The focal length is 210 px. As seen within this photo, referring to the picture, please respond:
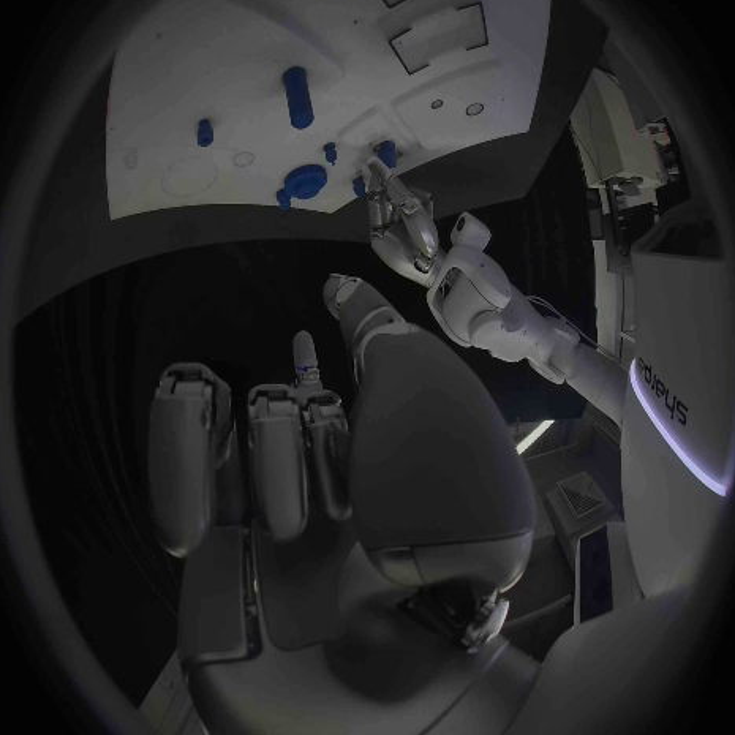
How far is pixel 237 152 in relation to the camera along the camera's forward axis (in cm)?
15.0

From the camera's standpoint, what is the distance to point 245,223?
312mm

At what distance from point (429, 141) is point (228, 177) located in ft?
0.848

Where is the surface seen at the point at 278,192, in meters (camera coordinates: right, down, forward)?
(-0.129, -0.208, 0.255)

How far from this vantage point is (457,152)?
0.856 feet

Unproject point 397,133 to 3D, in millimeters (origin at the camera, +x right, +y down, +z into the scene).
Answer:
(38, -227, 196)

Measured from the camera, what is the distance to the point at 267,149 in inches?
6.58

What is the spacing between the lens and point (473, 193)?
0.459 m

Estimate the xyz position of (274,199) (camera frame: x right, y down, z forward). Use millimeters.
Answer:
(-145, -212, 275)

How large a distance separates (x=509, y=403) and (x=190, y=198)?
164.7 centimetres

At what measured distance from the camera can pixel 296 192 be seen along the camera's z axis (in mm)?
248

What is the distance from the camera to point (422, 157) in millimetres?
264

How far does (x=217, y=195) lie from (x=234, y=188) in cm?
2.4

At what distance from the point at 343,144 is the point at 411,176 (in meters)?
0.185

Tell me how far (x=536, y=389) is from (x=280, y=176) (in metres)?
1.606

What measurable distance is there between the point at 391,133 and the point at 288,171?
13.6 cm

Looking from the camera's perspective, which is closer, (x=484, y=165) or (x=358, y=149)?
(x=358, y=149)

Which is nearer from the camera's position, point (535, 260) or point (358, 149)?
point (358, 149)

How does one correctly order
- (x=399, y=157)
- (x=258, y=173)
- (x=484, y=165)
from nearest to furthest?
(x=258, y=173) < (x=399, y=157) < (x=484, y=165)

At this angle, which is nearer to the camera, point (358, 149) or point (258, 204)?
point (358, 149)

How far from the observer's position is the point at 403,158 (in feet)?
0.830

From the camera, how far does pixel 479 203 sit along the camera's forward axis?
0.535 m

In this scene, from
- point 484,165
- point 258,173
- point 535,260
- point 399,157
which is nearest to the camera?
point 258,173
